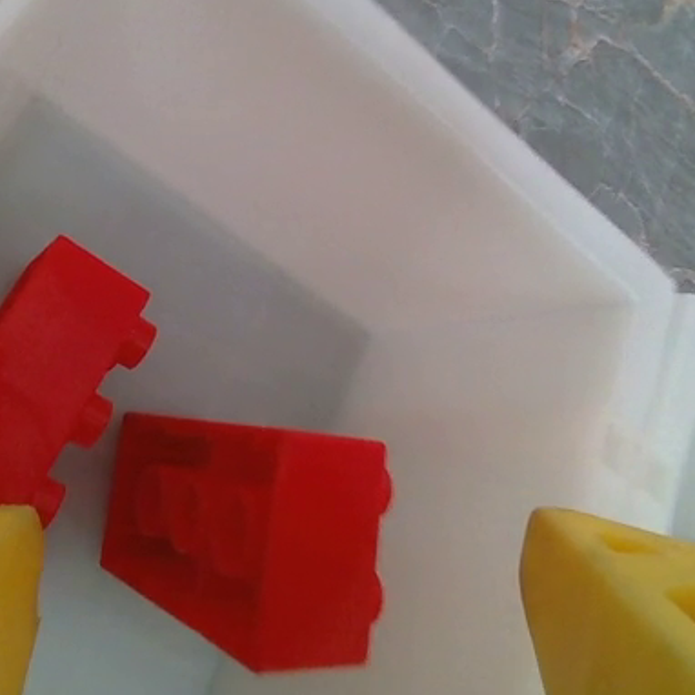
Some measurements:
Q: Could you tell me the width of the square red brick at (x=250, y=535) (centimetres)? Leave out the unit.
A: 3.1
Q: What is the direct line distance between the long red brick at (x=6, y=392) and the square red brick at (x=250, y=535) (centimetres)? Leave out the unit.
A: 4.5
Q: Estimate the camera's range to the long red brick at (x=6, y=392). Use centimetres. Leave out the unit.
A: 11.2
